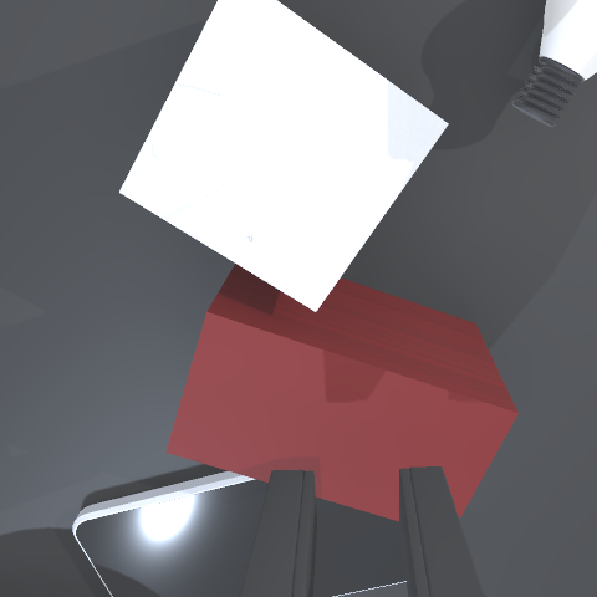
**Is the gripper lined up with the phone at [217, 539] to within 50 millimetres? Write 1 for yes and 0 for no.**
0

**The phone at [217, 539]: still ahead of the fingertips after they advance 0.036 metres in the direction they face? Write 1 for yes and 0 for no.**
1

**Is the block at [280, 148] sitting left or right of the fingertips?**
left

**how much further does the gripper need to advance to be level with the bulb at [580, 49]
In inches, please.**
2.0

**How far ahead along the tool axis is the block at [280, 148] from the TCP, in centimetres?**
2.1

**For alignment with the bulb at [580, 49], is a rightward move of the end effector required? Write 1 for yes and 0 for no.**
1

